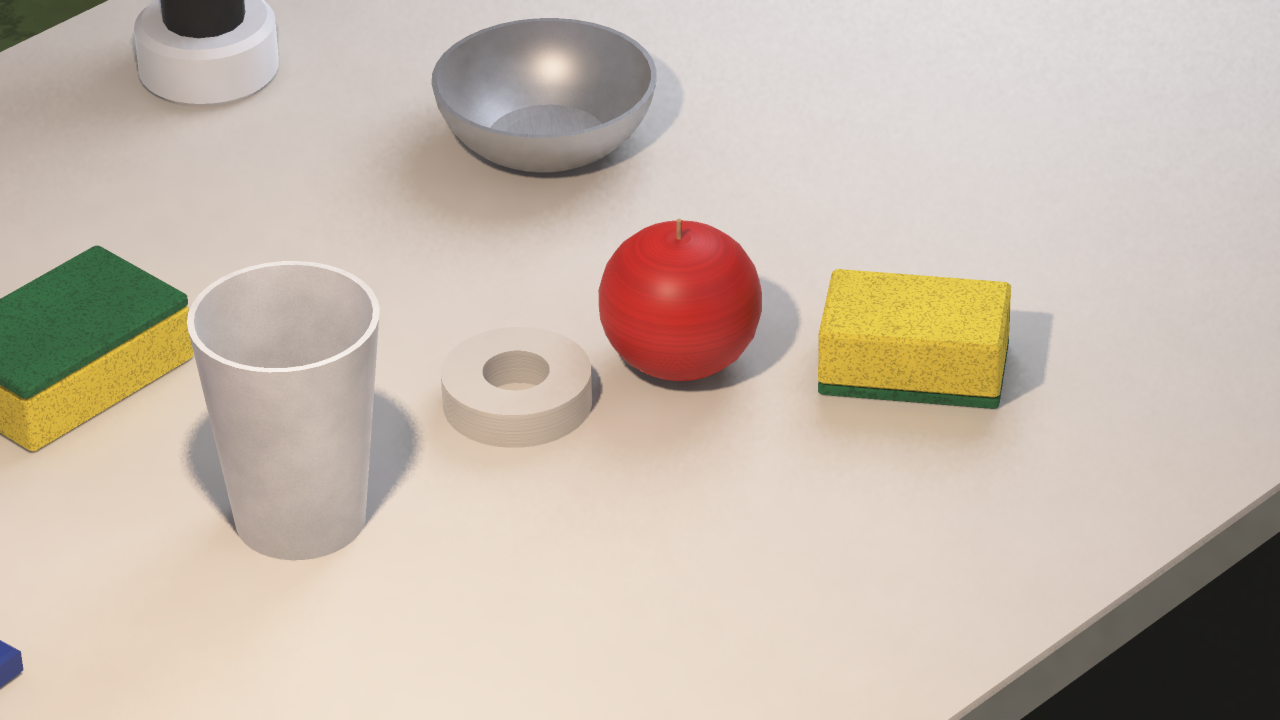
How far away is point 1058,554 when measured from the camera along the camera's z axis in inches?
72.67

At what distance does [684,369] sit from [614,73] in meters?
0.266

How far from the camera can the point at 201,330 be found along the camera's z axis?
182.0cm

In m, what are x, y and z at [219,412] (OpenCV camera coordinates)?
(-0.186, 0.023, 1.808)

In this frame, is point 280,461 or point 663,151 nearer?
point 280,461

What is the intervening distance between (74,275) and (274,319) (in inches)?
6.38

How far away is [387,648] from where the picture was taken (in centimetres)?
180.1

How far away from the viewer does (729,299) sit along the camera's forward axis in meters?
1.918

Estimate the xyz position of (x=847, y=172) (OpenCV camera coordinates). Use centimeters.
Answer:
(10.7, -9.7, 210.2)

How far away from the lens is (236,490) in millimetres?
1838

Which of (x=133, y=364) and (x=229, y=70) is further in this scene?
(x=229, y=70)

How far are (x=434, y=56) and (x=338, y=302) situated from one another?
0.385 m

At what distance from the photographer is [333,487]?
1830mm

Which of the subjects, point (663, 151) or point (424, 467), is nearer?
point (424, 467)

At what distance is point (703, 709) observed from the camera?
5.787ft

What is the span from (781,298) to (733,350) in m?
0.089

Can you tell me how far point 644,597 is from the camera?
71.90 inches
